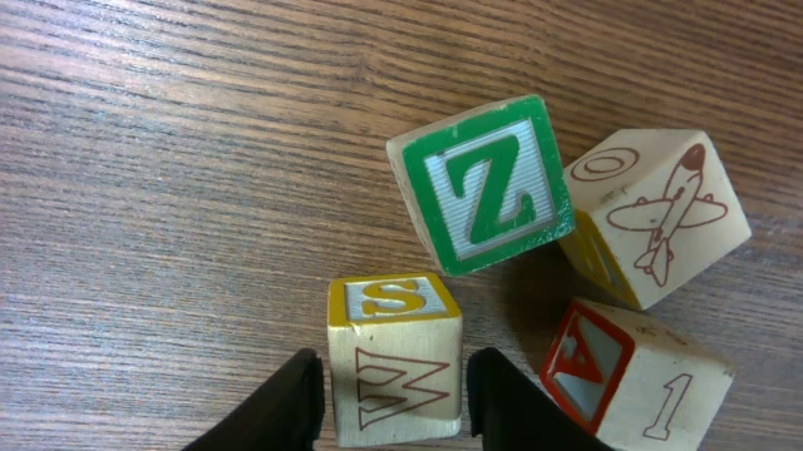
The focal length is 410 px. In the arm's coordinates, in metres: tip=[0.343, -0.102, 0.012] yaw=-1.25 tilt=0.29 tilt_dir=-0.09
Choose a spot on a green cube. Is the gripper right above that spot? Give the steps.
Green cube: at (478, 169)
Going straight down, the gripper lands at: (397, 370)
Error right in the image ≈ 0.015 m
Error up in the image ≈ 0.047 m
Image right, in the arm's axes = (cos(yaw), sin(yaw)) = (cos(-1.25), sin(-1.25)) = (0.315, -0.949)
Image up, in the arm's axes = (-sin(yaw), cos(yaw)) = (0.949, 0.315)
Move = error right × image right + error up × image up = 0.015 × (0.315, -0.949) + 0.047 × (0.949, 0.315) = (0.049, 0.001) m
New position = tip + move = (0.343, -0.102) + (0.049, 0.001) = (0.392, -0.101) m
Length of the move = √(0.049² + 0.001²) = 0.049 m
Lined up (within 0.02 m)? 0.049 ≥ 0.02, so no
